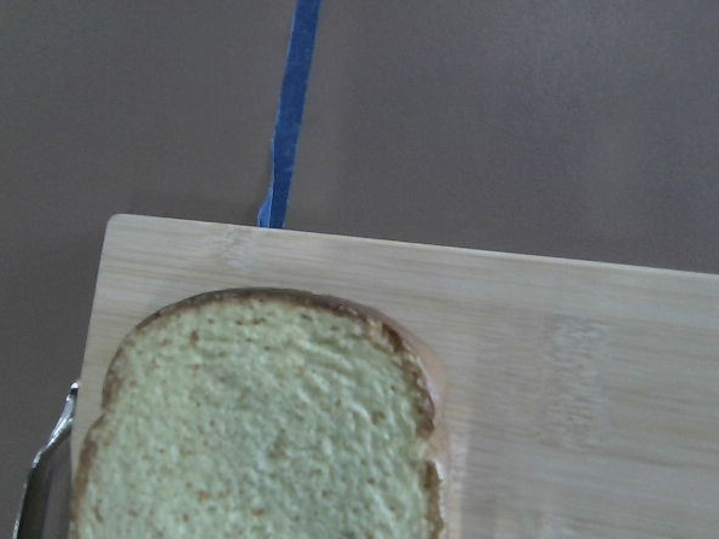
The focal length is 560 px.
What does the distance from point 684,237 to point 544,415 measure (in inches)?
2.86

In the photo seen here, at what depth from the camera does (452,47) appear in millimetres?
199

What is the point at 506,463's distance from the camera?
0.540 ft

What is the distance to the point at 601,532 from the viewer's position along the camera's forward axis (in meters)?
0.158

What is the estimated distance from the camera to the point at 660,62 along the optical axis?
7.24 inches

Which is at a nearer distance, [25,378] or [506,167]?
[506,167]

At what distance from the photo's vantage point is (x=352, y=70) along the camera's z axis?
0.205 m

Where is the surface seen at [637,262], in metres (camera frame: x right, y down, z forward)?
(0.089, -0.002, 0.178)

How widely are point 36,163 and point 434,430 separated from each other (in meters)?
0.192

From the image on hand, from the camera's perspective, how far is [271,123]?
0.687 ft

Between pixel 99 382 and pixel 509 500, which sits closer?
pixel 509 500

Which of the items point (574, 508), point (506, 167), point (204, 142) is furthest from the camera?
point (204, 142)

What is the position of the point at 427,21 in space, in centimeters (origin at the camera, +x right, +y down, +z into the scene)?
(2.4, -8.9, 20.2)

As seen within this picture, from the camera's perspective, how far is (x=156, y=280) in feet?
0.639

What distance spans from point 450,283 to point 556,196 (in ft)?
0.158

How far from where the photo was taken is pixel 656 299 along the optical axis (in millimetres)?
163

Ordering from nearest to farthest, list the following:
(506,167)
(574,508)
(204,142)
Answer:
(574,508) → (506,167) → (204,142)

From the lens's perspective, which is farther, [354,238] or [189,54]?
[189,54]

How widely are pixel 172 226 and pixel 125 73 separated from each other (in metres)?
0.076

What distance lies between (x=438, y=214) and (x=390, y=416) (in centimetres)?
7.4

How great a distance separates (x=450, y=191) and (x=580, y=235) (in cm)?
4.5

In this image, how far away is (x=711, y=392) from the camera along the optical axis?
0.516 feet

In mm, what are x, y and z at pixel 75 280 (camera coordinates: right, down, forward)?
(-111, 4, 219)
